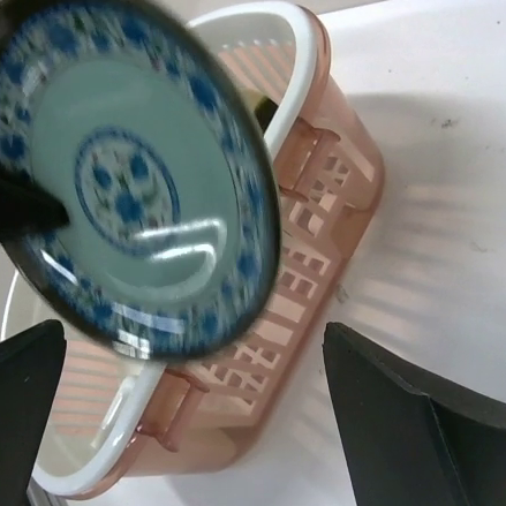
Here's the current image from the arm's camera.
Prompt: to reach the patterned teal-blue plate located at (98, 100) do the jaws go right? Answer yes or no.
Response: No.

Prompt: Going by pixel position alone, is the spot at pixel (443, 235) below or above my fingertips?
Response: Above.

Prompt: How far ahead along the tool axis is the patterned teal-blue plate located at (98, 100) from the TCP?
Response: 0.076 m.

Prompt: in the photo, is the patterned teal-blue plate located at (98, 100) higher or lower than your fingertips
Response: Higher.

